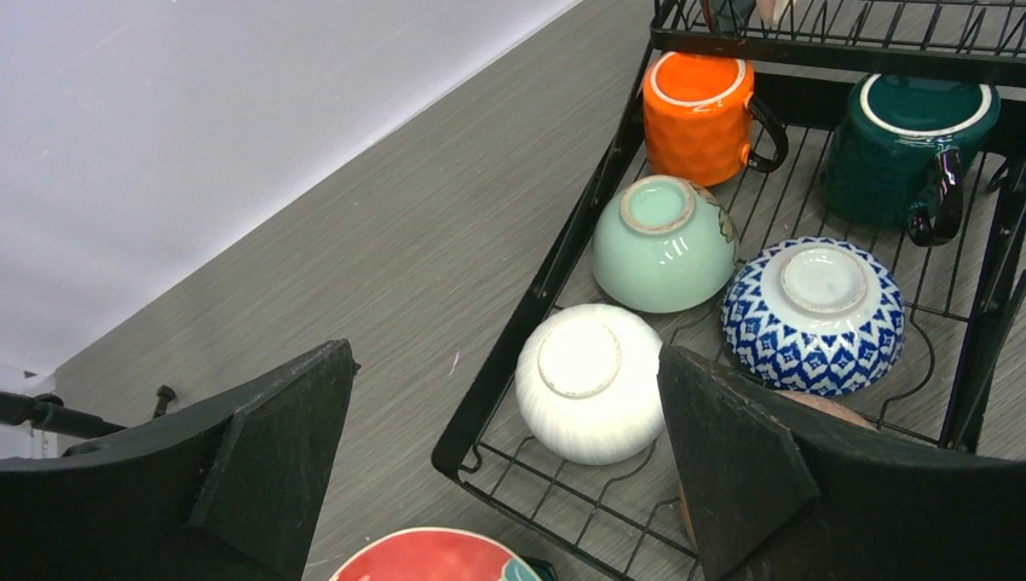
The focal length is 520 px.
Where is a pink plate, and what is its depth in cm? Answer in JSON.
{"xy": [421, 553], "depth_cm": 37.3}
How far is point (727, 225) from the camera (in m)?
0.39
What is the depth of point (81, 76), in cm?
48.0
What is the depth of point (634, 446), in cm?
34.5
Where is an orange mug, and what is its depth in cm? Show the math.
Location: (703, 103)
Edge pixels: (644, 121), (774, 116)
Size in pixels = √((774 - 644)² + (121 - 116)²) = 130 px
Physical size ≈ 9.5 cm
Depth = focal length · physical size / size in pixels = 520 · 9.5 / 130 = 38.0 cm
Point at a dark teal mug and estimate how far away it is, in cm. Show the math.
Location: (910, 136)
Edge pixels: (880, 227), (930, 80)
Size in pixels = √((930 - 880)² + (227 - 80)²) = 155 px
Physical size ≈ 10.0 cm
Depth = focal length · physical size / size in pixels = 520 · 10.0 / 155 = 33.5 cm
